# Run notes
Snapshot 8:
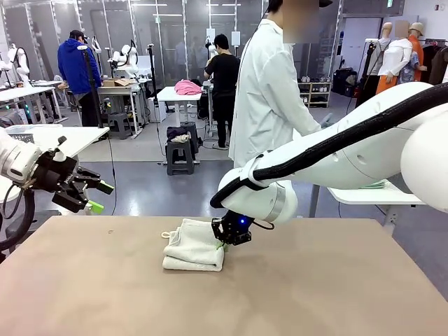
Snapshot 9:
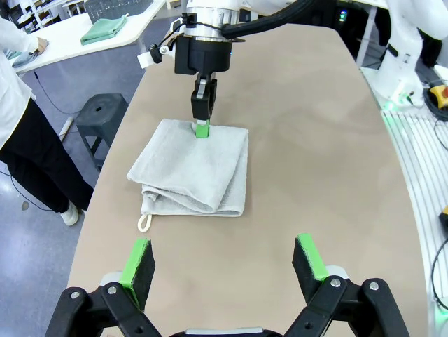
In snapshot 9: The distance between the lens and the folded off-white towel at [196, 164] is 42.8 cm.
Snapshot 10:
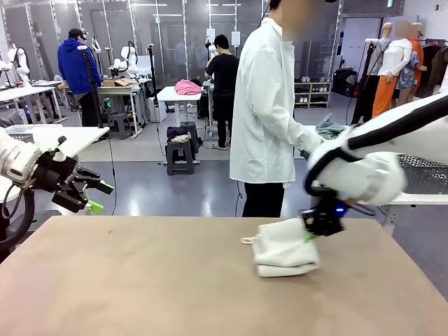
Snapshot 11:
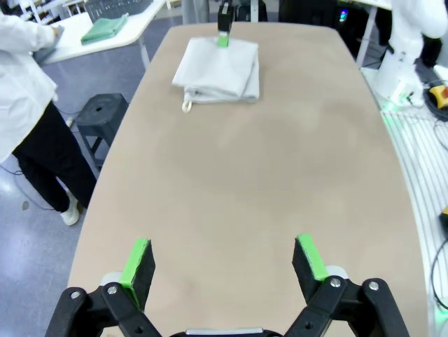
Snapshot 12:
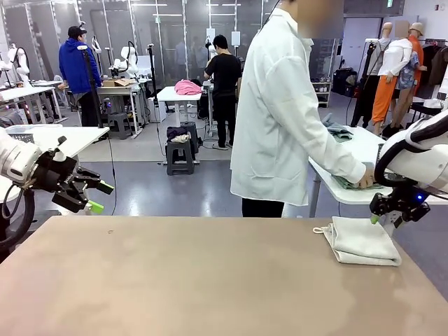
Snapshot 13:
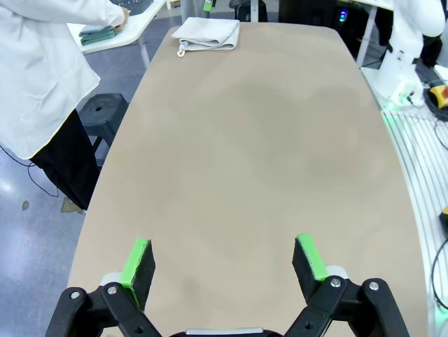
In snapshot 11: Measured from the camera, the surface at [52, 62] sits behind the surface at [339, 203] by 44.5 cm.
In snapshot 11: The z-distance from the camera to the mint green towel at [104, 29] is 82.6 cm.
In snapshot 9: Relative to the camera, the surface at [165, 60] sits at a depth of 67.5 cm.
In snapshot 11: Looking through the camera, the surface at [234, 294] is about 32.9 cm away.
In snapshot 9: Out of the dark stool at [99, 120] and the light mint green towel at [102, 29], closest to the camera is the light mint green towel.
